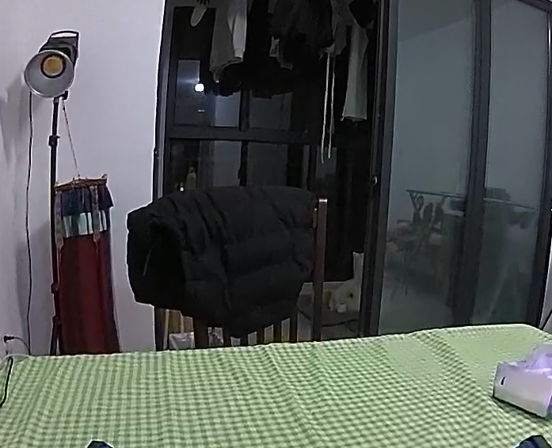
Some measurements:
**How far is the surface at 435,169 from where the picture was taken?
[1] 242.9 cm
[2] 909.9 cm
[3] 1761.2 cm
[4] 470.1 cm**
[1]

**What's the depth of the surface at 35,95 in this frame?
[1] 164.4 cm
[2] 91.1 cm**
[1]

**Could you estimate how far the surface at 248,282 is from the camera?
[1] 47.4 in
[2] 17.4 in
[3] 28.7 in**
[1]

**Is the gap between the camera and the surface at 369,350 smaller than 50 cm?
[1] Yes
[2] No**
[2]

